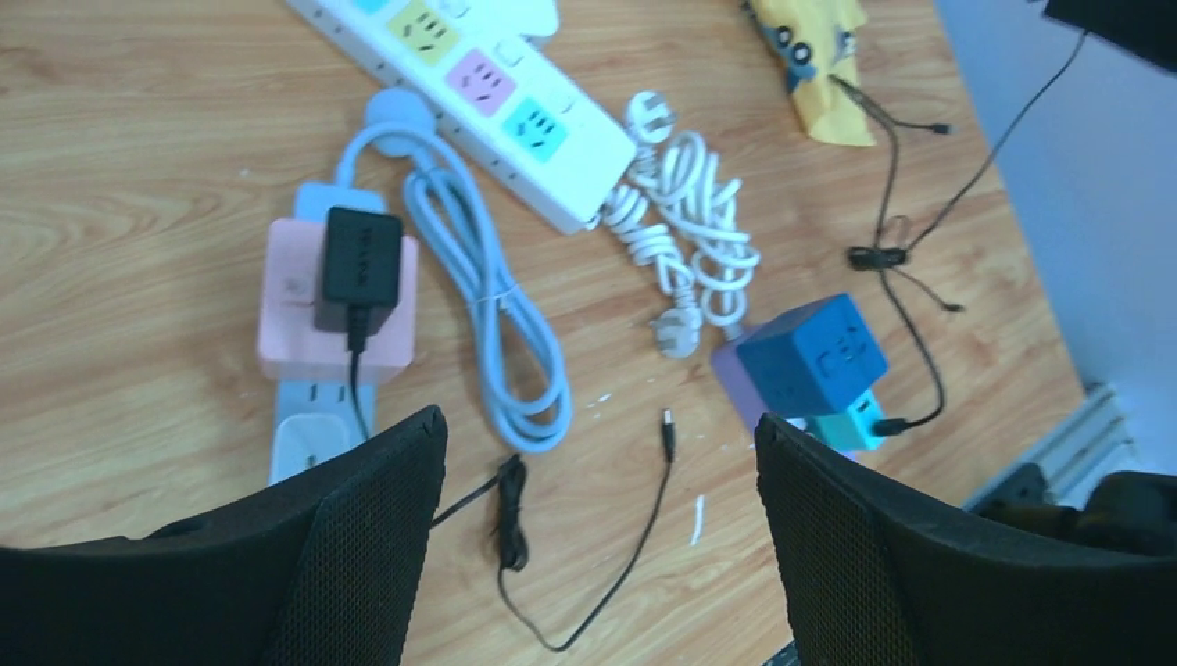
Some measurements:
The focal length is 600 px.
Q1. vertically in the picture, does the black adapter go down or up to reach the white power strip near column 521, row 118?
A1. Up

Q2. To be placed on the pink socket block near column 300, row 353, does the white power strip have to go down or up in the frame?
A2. Down

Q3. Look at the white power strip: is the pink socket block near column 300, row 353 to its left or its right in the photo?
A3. Left

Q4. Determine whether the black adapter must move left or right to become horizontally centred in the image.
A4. Right

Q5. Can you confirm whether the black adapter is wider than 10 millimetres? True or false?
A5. True

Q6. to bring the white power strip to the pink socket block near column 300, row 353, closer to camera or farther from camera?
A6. Closer

